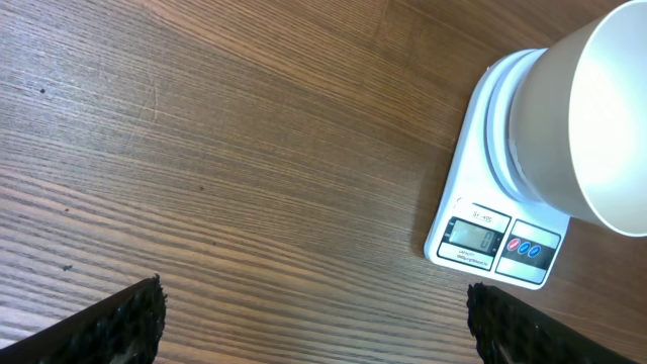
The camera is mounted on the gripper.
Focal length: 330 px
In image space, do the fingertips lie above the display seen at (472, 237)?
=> Nope
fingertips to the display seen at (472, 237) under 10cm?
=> Nope
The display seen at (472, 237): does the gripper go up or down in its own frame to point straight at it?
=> Down
